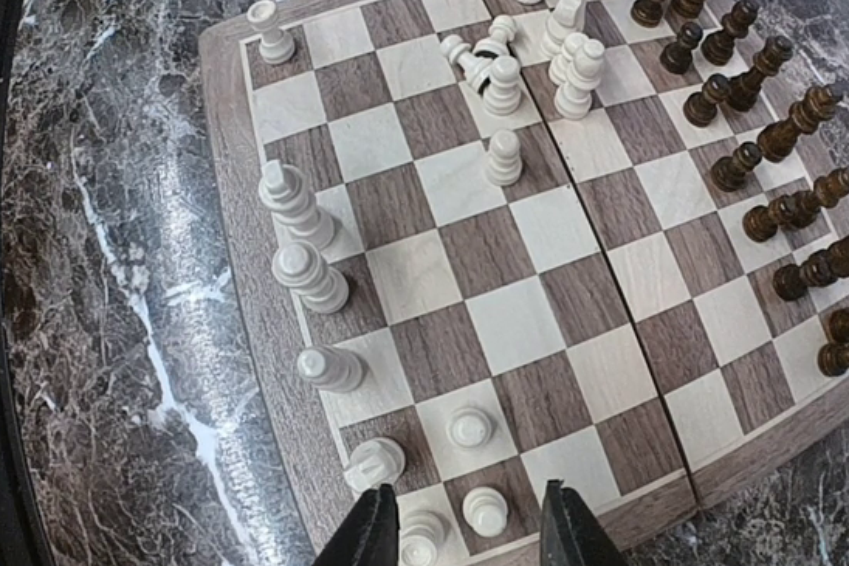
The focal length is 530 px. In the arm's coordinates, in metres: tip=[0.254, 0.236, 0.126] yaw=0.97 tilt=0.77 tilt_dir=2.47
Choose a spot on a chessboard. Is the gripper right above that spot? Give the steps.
Chessboard: at (591, 303)
Going straight down, the gripper lands at: (453, 466)
Gap right in the image: about 0.053 m
Gap up in the image: about 0.061 m
Image right, in the arm's axes = (cos(yaw), sin(yaw)) = (cos(0.97), sin(0.97)) = (0.565, 0.825)
Image up, in the arm's axes = (-sin(yaw), cos(yaw)) = (-0.825, 0.565)
Move = gap right * image right + gap up * image up = 0.053 * (0.565, 0.825) + 0.061 * (-0.825, 0.565) = (-0.020, 0.078) m
New position = tip + move = (0.254, 0.236) + (-0.020, 0.078) = (0.234, 0.314) m
Length of the move = sqrt((-0.020)^2 + 0.078^2) = 0.081 m
Lined up (within 0.02 m)? 0.081 >= 0.02, so no
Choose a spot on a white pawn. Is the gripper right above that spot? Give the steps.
White pawn: at (276, 47)
Going straight down, the gripper lands at: (453, 466)
Gap right in the image: about -0.082 m
Gap up in the image: about 0.174 m
Image right, in the arm's axes = (cos(yaw), sin(yaw)) = (cos(0.97), sin(0.97)) = (0.565, 0.825)
Image up, in the arm's axes = (-sin(yaw), cos(yaw)) = (-0.825, 0.565)
Move = gap right * image right + gap up * image up = -0.082 * (0.565, 0.825) + 0.174 * (-0.825, 0.565) = (-0.190, 0.031) m
New position = tip + move = (0.254, 0.236) + (-0.190, 0.031) = (0.064, 0.267) m
Length of the move = sqrt((-0.190)^2 + 0.031^2) = 0.193 m
Lined up (within 0.02 m)? 0.193 >= 0.02, so no
